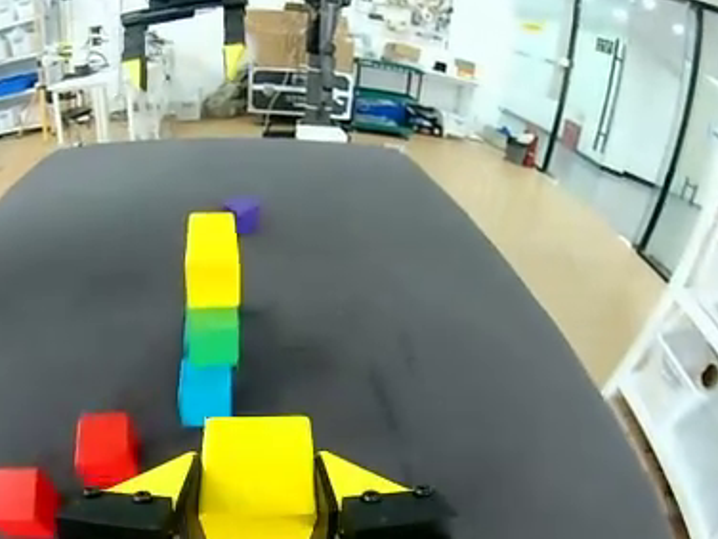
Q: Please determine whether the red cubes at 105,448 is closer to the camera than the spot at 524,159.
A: yep
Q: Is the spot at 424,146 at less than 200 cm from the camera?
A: nope
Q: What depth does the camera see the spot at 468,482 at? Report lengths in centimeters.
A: ~21.9 cm
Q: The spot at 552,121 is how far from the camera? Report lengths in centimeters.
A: ~403.5 cm
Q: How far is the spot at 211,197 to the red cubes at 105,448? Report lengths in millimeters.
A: ~366 mm
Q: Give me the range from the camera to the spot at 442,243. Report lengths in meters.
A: ~0.470 m
